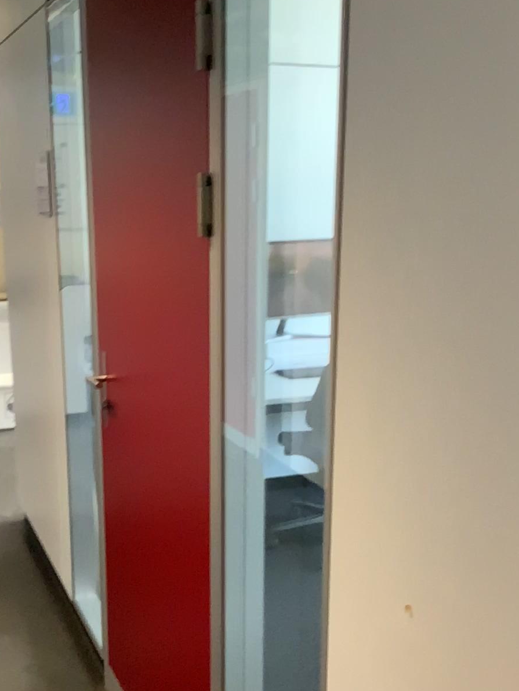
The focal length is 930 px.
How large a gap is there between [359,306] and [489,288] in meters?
0.30

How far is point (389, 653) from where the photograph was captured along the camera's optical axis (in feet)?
4.23

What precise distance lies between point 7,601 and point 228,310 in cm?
219

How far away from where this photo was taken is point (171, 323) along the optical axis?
2117 millimetres

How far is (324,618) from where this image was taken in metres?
1.45

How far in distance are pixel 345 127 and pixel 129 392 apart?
1.29 meters

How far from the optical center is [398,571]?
1.25 m

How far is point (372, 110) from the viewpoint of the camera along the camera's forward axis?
1264mm

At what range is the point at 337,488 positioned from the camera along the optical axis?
1.40 m

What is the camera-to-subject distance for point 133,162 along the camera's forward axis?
91.2 inches

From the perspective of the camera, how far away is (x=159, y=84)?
7.01 feet

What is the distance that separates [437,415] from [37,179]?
244 centimetres

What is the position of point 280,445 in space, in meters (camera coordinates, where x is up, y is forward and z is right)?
(-0.21, 1.99, 0.05)

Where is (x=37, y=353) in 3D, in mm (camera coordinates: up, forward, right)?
(-31, 3480, -837)

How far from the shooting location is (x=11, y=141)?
3.31 m

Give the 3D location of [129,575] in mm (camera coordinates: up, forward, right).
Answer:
(-669, 2650, -380)

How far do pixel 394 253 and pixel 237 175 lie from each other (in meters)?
0.62
